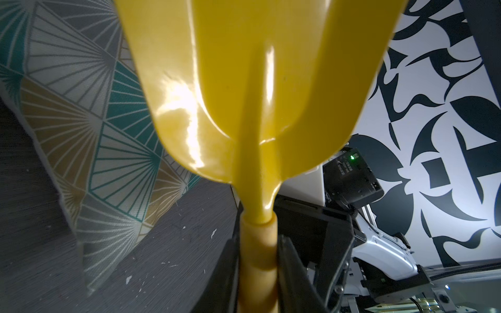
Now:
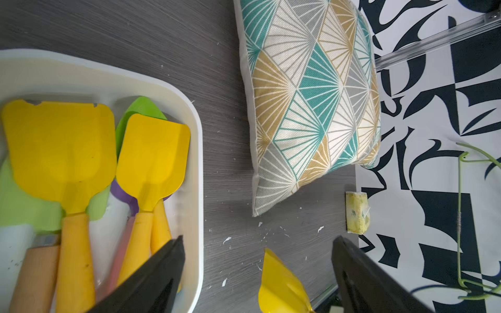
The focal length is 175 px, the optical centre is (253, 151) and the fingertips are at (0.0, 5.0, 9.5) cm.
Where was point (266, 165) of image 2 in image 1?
[86, 226]
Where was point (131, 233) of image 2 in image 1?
out of view
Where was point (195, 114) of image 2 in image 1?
out of view
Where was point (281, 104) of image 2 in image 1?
[85, 142]
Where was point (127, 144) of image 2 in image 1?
out of view
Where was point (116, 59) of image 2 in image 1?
out of view
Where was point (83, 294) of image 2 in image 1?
out of view
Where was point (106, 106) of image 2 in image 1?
out of view
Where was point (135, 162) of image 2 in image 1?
out of view
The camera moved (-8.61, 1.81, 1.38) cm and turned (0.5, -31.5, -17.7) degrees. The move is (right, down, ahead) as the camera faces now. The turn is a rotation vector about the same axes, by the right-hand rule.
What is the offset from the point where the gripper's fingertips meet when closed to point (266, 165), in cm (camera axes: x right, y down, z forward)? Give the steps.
In image 1: (86, 226)
Lens distortion: small
With the camera's turn undone = (86, 226) rotated by (-0.5, 31.5, 17.7) degrees = (204, 180)
Shift in x = 204 − 266 = -62 px
Pixels from centre = 204 − 253 = -49 px
Depth = (focal length × move right − pixels from centre × move ahead) ÷ shift = (175 × (-8.61) − (-49) × 1.38) ÷ (-62) = (-1506.75 − (-67.62)) ÷ (-62) = -1439.13 ÷ (-62) = 23.2 cm
Right of the camera ≈ 1.6 cm
Down from the camera ≈ 1.7 cm
Offset = (right, down, depth) − fingertips = (1.6, 1.7, 23.2) − (0.0, 5.0, 9.5) = (1.6, -3.3, 13.7) cm
Between the fingers? no
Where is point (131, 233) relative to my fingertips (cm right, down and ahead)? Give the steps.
In image 1: out of view, so can't triangulate
Depth by eye ≈ 18.8 cm
Right of the camera ≈ -13.2 cm
Down from the camera ≈ 8.2 cm
Offset = (right, down, depth) − fingertips = (-13.2, 8.2, 18.8) − (0.0, 5.0, 9.5) = (-13.2, 3.2, 9.3) cm
Between the fingers? no
